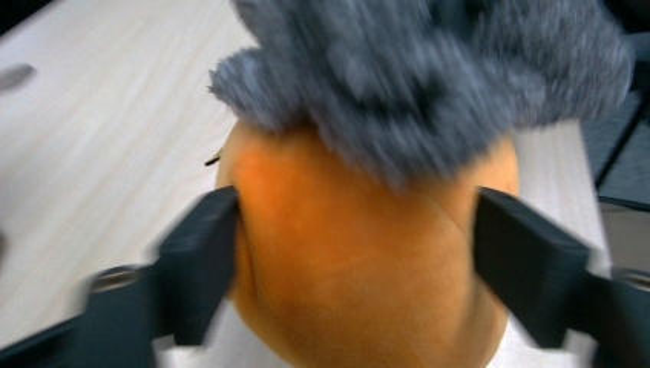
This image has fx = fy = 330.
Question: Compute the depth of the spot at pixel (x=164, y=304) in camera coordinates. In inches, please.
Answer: 2.5 inches

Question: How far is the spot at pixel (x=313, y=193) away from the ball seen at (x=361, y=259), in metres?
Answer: 0.021 metres

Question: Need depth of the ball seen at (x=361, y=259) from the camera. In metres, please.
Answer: 0.086 metres

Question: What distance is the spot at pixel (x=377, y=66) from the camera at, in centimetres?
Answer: 8.0 centimetres

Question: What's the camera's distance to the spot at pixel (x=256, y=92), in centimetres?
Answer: 8.1 centimetres

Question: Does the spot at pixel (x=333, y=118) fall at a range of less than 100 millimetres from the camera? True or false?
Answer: True

